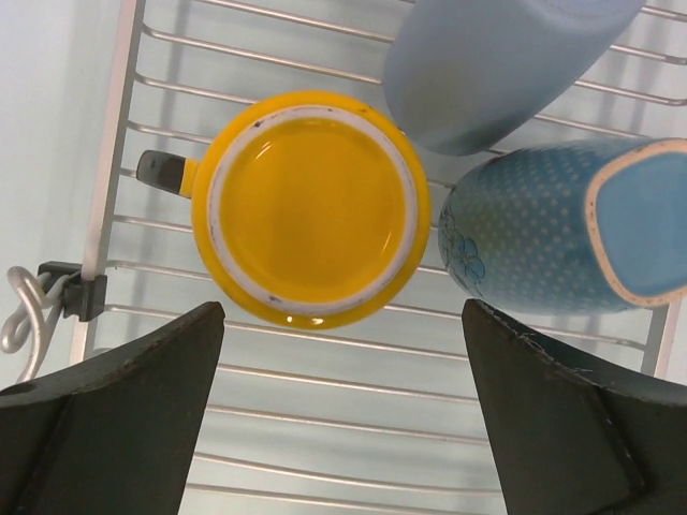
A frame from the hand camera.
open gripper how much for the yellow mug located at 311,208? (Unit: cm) 8 centimeters
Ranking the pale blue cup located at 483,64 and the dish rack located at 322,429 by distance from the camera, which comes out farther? the dish rack
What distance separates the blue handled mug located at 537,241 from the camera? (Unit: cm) 15 centimeters
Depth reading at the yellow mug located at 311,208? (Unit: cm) 15 centimeters
